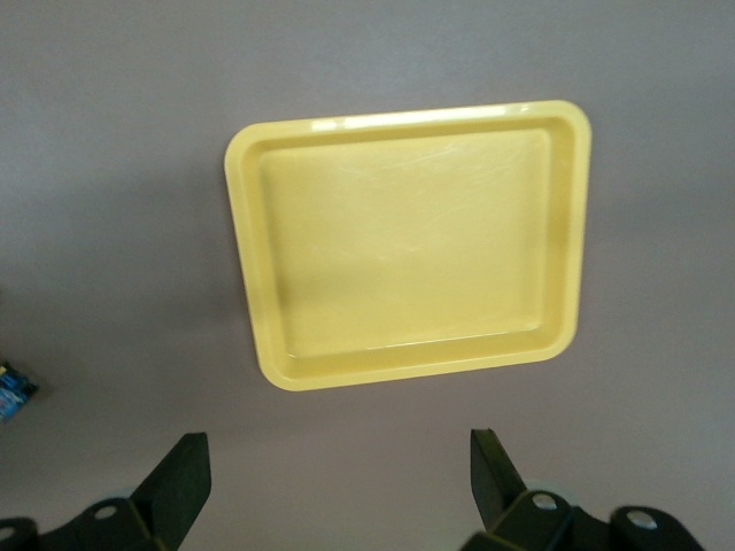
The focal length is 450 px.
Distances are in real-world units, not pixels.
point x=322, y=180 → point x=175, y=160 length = 13.4 cm
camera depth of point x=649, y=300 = 49.4 cm
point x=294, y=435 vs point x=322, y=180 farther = point x=294, y=435
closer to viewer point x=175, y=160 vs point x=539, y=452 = point x=175, y=160
